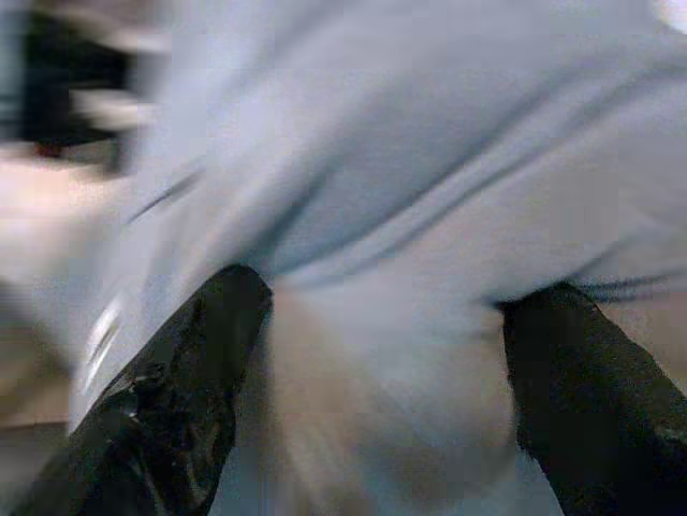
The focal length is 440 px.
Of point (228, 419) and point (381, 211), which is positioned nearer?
point (228, 419)

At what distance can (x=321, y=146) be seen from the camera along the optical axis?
0.094 meters

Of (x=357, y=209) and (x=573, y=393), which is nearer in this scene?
(x=573, y=393)

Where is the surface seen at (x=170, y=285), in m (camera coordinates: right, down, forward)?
(-0.045, 0.008, 0.115)

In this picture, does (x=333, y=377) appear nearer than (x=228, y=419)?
No

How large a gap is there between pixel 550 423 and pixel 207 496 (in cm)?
5.8

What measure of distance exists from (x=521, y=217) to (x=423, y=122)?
2.7 centimetres

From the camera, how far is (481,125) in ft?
0.280

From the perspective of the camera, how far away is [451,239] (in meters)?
0.087

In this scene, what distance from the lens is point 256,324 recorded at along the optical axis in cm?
9.6

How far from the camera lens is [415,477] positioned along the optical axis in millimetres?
87

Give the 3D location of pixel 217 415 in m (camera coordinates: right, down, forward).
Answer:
(-0.020, 0.026, 0.070)

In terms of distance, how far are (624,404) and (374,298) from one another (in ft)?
0.155

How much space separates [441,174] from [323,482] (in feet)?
0.225

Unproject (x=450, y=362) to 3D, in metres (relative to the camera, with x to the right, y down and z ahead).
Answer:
(0.022, 0.022, 0.086)

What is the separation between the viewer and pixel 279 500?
0.299 feet

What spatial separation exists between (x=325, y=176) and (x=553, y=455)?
0.225 ft

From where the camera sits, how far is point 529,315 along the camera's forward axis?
3.32 inches

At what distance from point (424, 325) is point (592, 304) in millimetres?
31

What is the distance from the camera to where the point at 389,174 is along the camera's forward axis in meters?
0.091

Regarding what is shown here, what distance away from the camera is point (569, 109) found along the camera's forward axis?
0.084 meters
